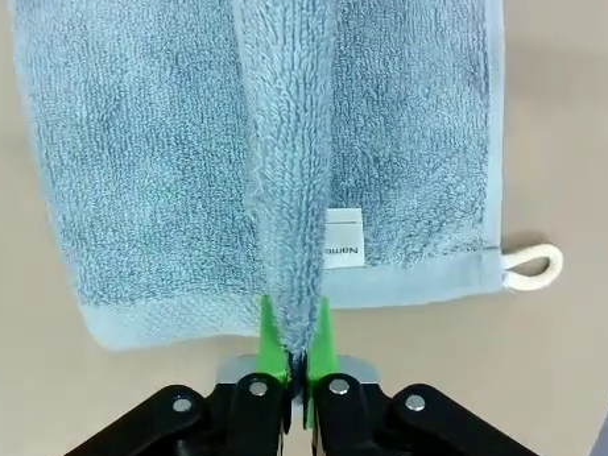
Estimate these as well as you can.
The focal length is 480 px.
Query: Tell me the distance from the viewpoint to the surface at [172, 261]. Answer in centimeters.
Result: 18.8cm.
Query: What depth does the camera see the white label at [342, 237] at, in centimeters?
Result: 18.2cm.
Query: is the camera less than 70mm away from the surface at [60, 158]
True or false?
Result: False.
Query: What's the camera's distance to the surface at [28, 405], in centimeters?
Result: 23.4cm.
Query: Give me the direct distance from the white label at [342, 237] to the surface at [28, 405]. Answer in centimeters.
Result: 20.8cm.
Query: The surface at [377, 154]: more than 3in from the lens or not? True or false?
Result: True.
